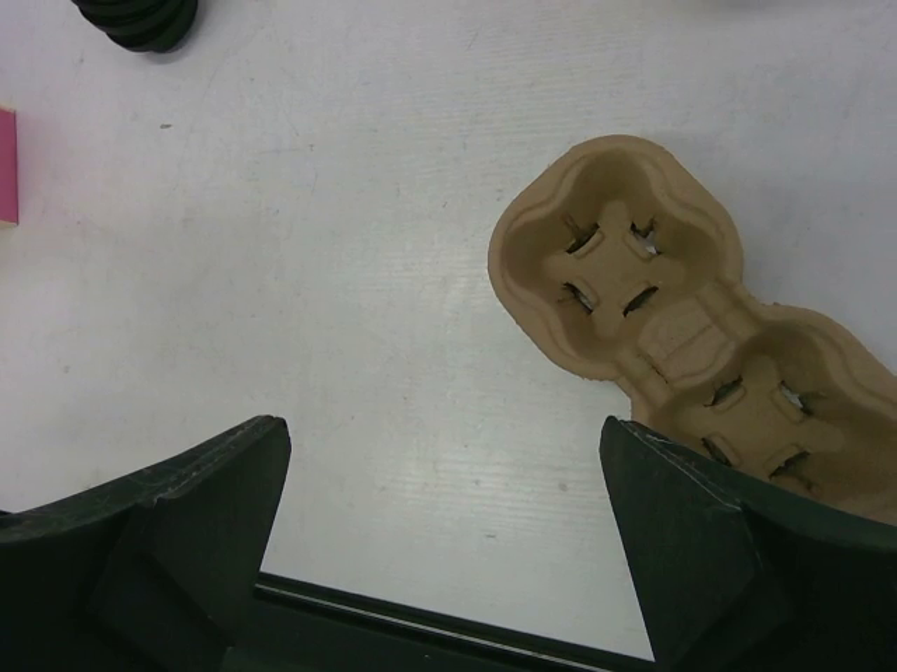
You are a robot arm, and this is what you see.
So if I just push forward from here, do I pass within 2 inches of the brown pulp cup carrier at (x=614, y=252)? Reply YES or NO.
NO
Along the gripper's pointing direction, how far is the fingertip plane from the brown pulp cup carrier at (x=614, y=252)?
15 centimetres along the approach axis.
